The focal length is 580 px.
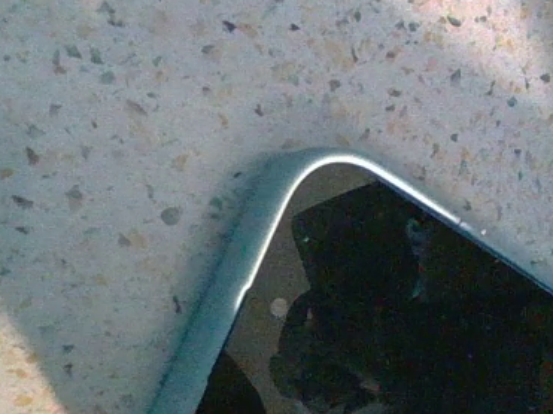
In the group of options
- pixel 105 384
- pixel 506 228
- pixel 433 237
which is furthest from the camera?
pixel 506 228

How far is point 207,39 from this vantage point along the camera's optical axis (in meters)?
0.098

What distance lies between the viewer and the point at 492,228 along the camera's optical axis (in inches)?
5.34

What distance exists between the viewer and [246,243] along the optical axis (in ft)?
0.311

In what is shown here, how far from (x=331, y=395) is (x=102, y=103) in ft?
0.206

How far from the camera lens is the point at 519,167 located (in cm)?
14.0

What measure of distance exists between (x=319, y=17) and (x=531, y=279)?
71 millimetres

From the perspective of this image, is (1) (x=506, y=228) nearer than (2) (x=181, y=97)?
No

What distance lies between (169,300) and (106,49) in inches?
1.58

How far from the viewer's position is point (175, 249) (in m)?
0.095

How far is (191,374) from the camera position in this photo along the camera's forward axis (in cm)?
9.1

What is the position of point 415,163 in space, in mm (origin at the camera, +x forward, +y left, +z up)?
(123, -29, 9)

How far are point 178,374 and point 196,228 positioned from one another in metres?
0.024

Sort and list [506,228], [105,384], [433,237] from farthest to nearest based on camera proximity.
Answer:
[506,228] → [433,237] → [105,384]

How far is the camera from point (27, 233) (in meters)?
0.083

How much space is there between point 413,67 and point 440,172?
0.023m

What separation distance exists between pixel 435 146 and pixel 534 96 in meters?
0.036

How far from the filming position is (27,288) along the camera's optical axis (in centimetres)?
8.3

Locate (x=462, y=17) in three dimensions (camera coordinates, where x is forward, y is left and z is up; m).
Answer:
(0.130, -0.041, 0.041)

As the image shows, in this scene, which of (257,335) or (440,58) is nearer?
(257,335)

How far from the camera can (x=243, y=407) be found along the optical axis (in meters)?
0.094

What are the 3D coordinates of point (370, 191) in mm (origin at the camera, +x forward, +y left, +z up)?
(103, -16, 3)
